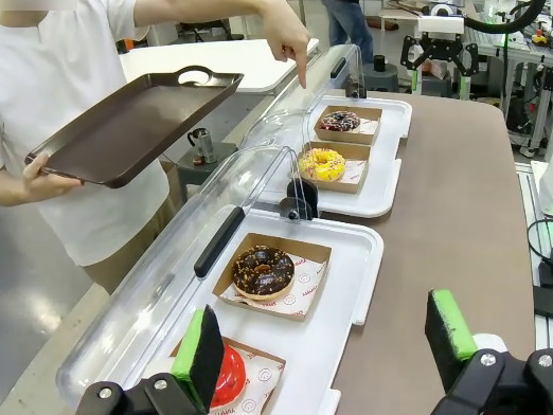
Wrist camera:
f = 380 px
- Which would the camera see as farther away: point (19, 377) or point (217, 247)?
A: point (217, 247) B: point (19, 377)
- B: point (19, 377)
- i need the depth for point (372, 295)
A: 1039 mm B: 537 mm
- B: 537 mm
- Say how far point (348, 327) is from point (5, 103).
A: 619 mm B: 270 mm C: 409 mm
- A: 619 mm
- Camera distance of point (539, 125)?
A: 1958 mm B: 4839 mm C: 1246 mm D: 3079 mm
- A: 1958 mm
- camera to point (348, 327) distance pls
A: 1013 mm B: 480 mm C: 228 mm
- B: 480 mm
